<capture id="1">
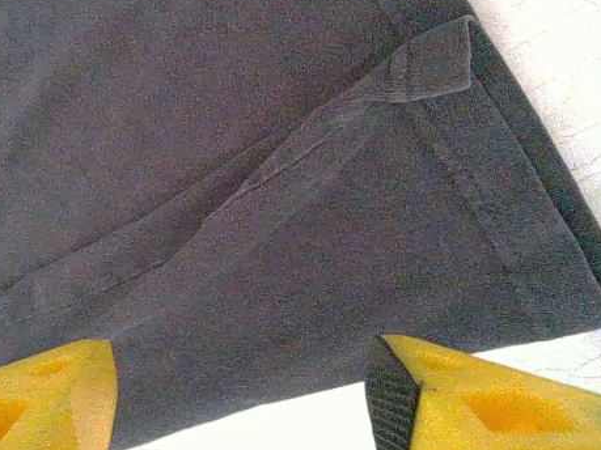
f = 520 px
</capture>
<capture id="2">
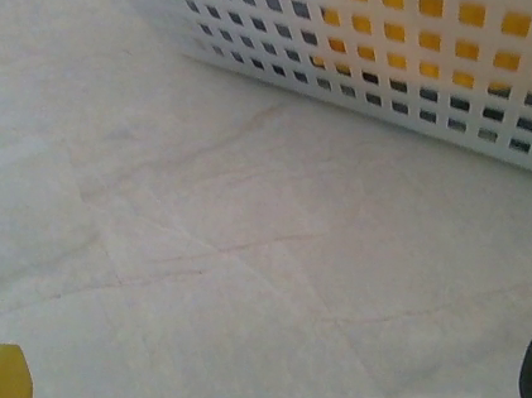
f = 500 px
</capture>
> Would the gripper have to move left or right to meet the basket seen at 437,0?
right
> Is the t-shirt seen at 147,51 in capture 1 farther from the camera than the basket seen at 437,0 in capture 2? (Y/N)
Y
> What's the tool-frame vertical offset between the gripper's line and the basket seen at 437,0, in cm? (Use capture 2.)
5.8 cm up
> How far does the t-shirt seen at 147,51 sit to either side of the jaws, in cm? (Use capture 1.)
3.5 cm left
